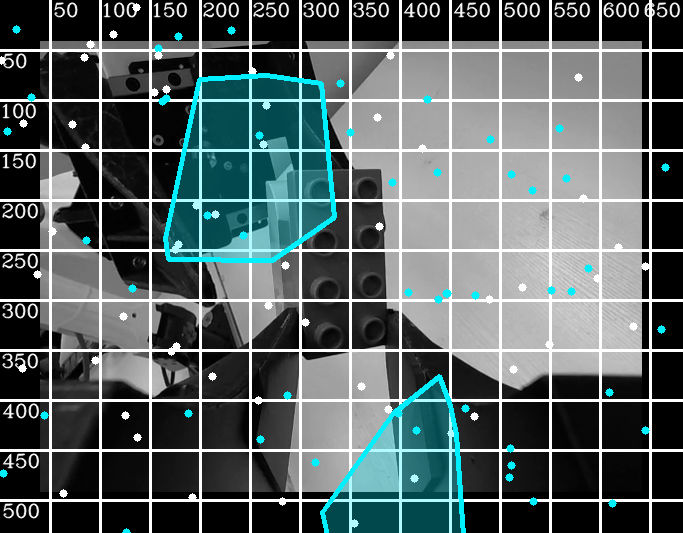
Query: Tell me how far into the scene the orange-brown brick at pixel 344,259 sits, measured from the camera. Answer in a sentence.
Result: The orange-brown brick at pixel 344,259 has a depth from the camera of 5.2 in.
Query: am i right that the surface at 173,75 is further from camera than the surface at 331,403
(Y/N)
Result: N
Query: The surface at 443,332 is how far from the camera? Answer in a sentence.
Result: In this image, the depth of the surface at 443,332 is roughly 17.4 in.
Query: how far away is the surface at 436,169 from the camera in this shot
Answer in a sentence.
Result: From the viewpoint of this photo, the surface at 436,169 is 21.6 in away.
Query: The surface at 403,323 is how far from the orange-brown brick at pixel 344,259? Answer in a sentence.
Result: The straight-line distance between the orange-brown brick at pixel 344,259 and the surface at 403,323 is 1.1 in.
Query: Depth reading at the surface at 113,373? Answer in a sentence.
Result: The range from the camera to the surface at 113,373 is 34.3 in.
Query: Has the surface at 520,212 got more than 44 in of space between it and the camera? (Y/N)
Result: N
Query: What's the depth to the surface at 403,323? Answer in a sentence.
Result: The surface at 403,323 lies at roughly 4.8 in from the camera.
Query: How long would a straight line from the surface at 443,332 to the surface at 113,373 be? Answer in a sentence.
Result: The distance separating the surface at 443,332 and the surface at 113,373 is roughly 30.5 in.
